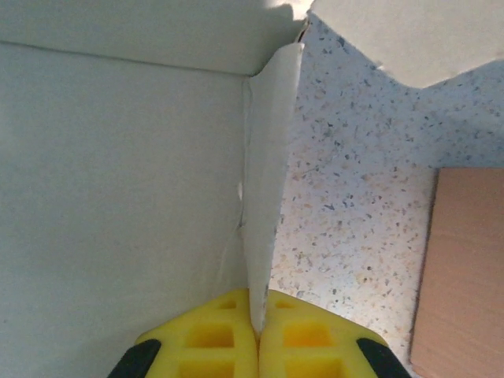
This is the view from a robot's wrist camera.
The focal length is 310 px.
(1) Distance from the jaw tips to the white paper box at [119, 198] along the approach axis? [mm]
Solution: 18
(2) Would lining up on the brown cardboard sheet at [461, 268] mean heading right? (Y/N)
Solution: Y
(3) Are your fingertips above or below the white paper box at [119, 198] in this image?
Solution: below
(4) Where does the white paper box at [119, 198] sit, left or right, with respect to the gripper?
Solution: left
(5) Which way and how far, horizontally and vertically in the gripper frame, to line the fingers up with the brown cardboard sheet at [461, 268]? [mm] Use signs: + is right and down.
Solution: [93, 21]
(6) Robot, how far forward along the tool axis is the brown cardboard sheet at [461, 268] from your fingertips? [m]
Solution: 0.041
